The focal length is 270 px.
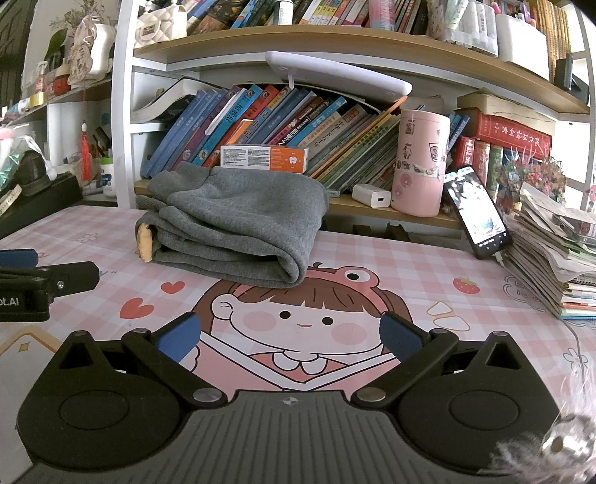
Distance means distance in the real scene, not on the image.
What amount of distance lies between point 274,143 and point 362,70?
21.2 cm

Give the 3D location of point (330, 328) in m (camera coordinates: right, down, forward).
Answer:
(0.035, 0.066, 0.223)

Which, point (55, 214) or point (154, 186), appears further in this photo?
point (55, 214)

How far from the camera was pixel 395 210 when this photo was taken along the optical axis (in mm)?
420

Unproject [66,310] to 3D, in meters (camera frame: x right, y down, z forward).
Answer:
(-0.217, 0.061, 0.204)

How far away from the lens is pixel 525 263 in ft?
0.978

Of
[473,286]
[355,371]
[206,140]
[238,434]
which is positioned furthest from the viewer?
[206,140]

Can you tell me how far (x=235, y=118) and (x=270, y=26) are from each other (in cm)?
19.0

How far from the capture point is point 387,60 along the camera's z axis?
407 mm

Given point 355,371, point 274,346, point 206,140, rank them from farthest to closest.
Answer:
point 206,140 → point 274,346 → point 355,371

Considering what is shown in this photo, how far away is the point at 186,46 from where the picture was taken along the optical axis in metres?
0.385

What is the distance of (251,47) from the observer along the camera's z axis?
1.371 feet

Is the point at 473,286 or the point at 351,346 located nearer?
the point at 351,346

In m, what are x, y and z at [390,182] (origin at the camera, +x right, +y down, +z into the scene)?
(0.178, -0.114, 0.453)

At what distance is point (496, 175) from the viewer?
1.298 feet

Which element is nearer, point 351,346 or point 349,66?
point 351,346

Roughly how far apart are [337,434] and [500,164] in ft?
1.972

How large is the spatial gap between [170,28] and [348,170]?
1.422ft

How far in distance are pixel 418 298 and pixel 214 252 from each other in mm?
215

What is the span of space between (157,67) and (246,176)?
395 millimetres

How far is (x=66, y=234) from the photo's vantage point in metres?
0.367

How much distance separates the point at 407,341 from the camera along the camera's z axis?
3.62 inches

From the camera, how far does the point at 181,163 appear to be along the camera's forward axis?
0.351 metres
